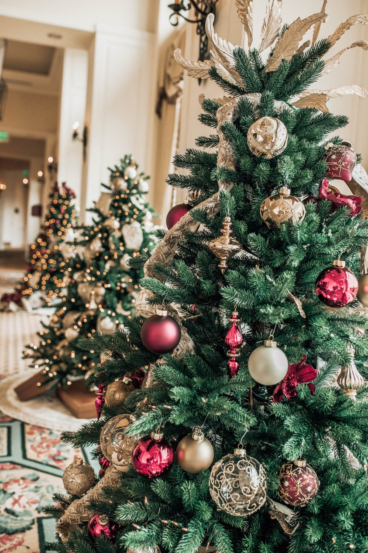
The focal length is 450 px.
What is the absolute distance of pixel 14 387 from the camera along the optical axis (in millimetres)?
3057

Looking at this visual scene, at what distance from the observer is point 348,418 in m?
0.78

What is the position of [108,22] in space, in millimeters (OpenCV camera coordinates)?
(-701, -2353, 4125)

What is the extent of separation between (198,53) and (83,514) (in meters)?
2.18

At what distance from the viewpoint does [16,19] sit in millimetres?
3926

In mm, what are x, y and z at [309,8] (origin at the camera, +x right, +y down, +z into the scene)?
(464, -985, 1642)

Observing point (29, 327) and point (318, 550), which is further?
point (29, 327)

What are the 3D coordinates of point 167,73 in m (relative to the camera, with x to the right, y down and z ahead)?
(-0.15, -1.90, 4.17)

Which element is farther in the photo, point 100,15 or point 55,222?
point 55,222

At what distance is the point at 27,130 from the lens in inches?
347

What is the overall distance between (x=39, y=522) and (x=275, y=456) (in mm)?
1253

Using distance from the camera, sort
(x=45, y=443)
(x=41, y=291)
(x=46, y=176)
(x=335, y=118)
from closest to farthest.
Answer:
1. (x=335, y=118)
2. (x=45, y=443)
3. (x=41, y=291)
4. (x=46, y=176)

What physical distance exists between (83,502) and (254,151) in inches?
36.4

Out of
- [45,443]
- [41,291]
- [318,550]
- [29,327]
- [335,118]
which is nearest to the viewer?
[318,550]

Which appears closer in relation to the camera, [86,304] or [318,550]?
[318,550]

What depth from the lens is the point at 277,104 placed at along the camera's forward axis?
0.95 meters

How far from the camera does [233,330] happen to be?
837 mm

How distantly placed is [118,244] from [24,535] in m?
1.54

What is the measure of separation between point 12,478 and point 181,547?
1.55m

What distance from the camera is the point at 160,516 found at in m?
0.79

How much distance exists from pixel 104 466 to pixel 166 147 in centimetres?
359

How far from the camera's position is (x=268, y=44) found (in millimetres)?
983

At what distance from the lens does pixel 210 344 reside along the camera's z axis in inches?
36.6
